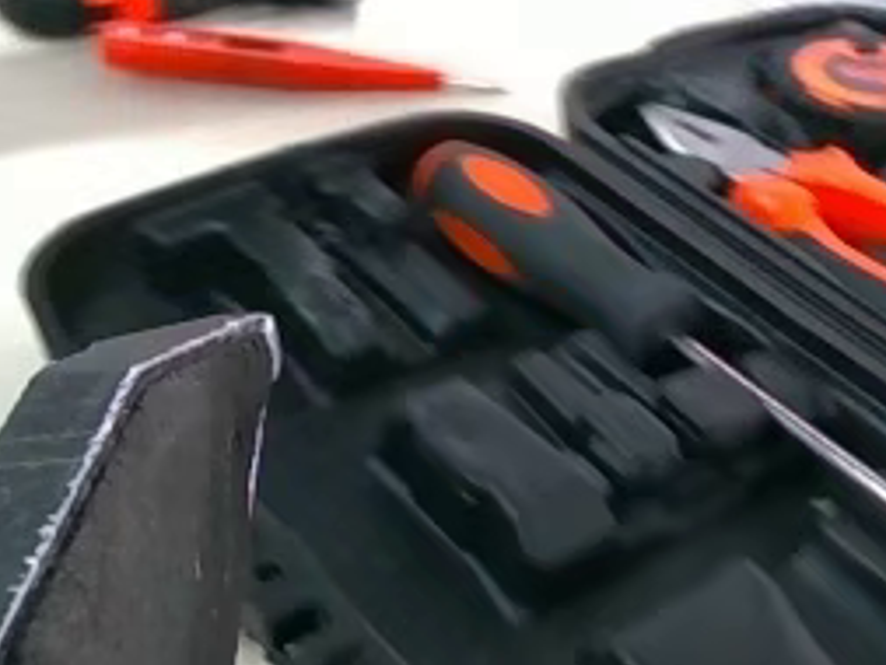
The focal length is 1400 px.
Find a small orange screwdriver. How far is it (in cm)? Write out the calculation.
Pixel: (264, 61)
Endpoints: (95, 43), (447, 79)
Apparent span = √((447 − 95)² + (79 − 43)²) = 354 px
Physical span ≈ 10.6 cm
Depth = focal length × physical span / apparent span = 1400 × 10.6 / 354 = 41.9 cm
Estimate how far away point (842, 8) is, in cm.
44.9
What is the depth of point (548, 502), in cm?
26.2
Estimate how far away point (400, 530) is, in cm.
26.6
